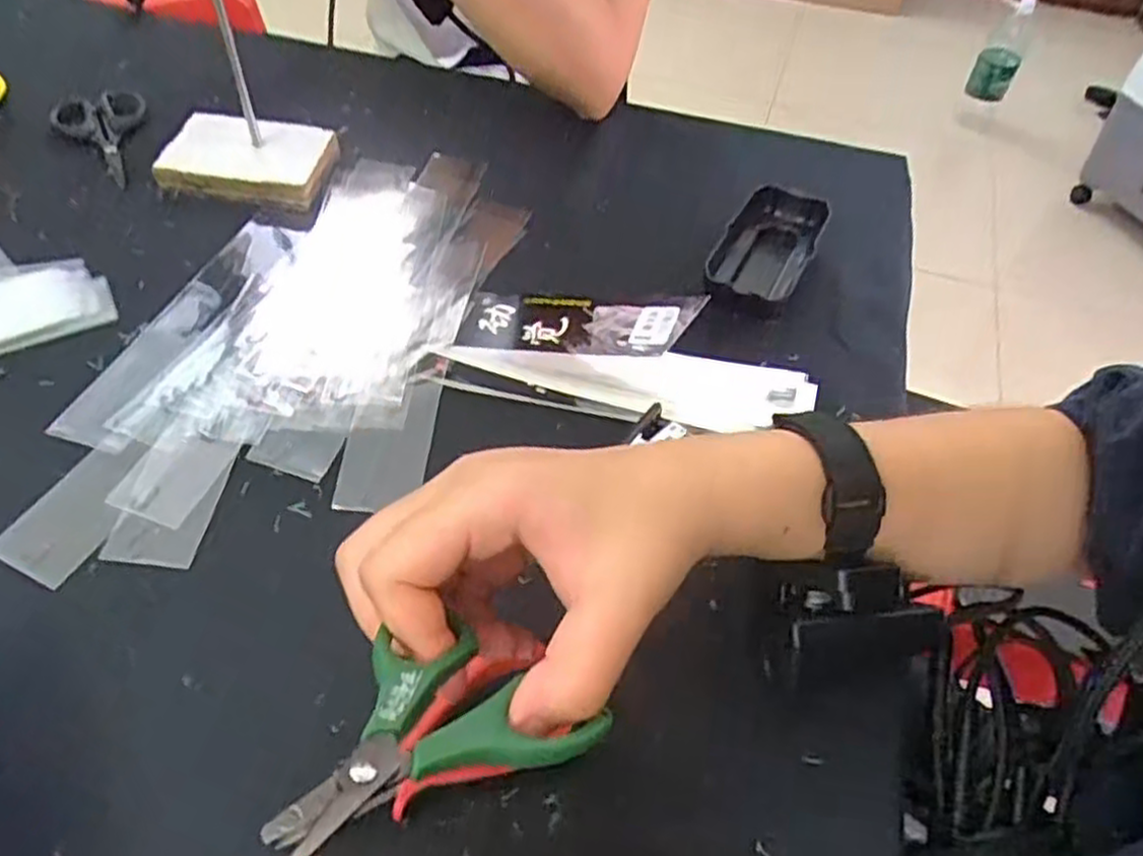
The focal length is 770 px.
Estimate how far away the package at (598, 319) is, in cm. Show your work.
Opposite edges: (462, 322), (688, 326)
Real span ≈ 11.8 cm
Span in the image = √((688 - 462)² + (326 - 322)²) = 226 px
Depth = focal length × real span / span in the image = 770 × 11.8 / 226 = 40.2 cm
